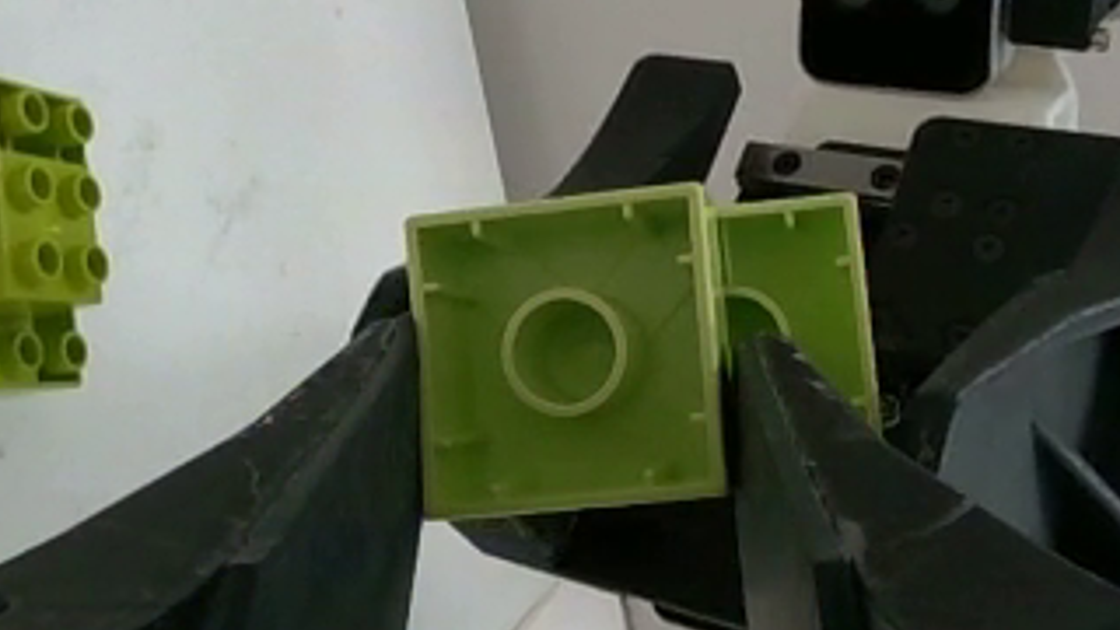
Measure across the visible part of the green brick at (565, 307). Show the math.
Physical size ≈ 3.2 cm
Edge pixels: (559, 201), (578, 505)
Apparent size = √((578 - 559)² + (505 - 201)²) = 305 px
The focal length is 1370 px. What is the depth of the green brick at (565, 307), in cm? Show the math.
Distance from the camera = focal length · physical size / apparent size = 1370 · 3.2 / 305 = 14.4 cm
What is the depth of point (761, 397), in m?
0.12
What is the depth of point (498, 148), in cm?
82.1
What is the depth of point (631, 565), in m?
0.22
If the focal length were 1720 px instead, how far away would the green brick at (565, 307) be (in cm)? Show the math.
Distance from the camera = focal length · physical size / apparent size = 1720 · 3.2 / 305 = 18.0 cm
